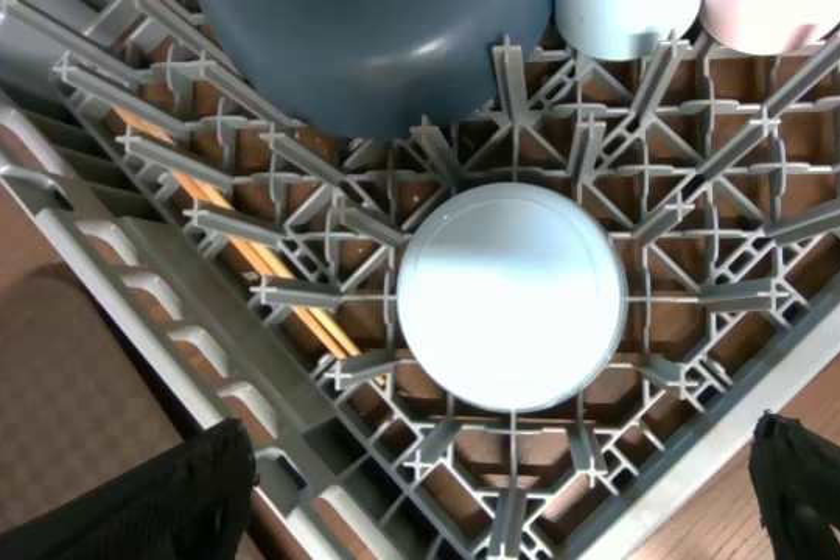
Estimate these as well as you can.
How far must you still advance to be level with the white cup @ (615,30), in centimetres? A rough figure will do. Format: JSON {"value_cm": 21}
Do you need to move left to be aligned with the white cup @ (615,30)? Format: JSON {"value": false}
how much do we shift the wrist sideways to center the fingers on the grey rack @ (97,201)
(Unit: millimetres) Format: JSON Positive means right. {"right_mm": -223}
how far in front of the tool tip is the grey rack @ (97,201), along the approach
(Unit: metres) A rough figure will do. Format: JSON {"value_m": 0.20}
